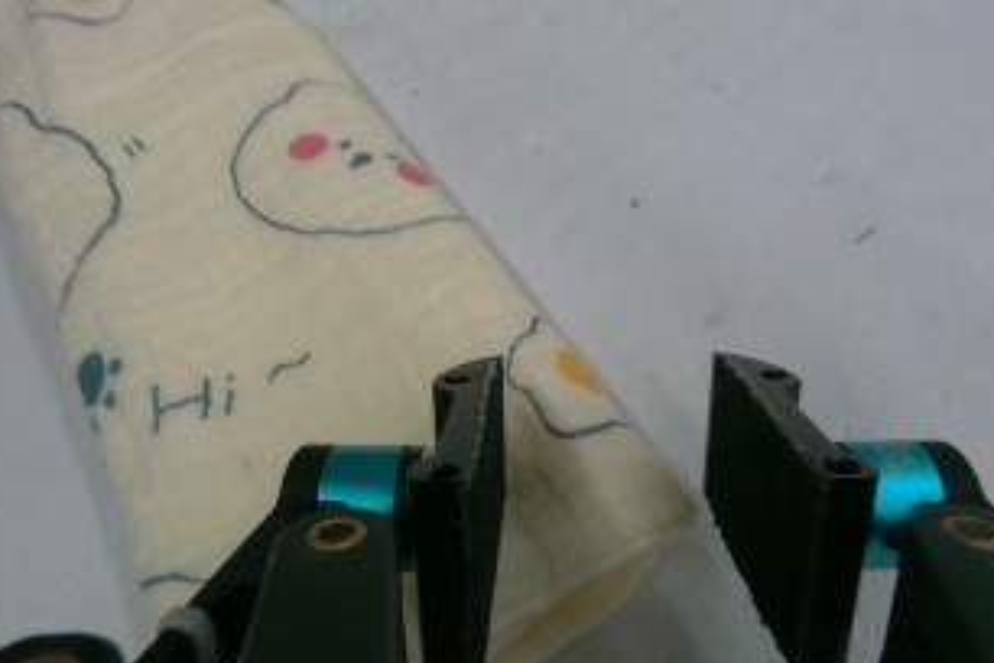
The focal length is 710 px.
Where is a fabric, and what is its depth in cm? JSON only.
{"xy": [274, 281], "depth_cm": 13.9}
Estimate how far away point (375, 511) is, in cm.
7.6
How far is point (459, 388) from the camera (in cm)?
9.1
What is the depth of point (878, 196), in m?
0.132
